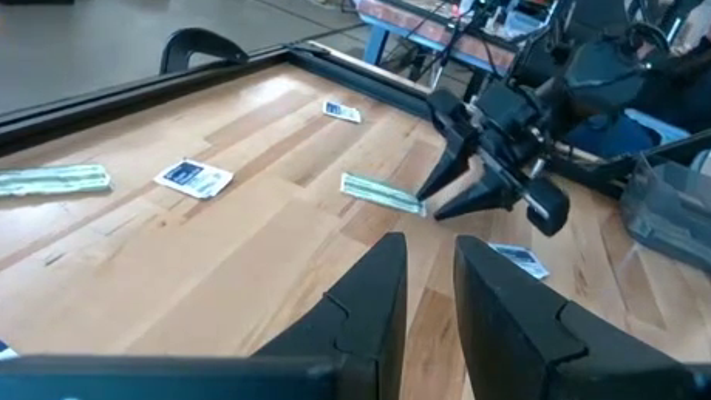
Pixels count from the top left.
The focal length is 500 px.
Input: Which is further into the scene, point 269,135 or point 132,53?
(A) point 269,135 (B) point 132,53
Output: (B)
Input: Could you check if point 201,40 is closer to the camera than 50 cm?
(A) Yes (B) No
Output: (B)
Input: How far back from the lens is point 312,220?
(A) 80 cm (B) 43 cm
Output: (B)
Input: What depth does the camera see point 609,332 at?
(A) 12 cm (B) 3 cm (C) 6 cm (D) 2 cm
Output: (C)
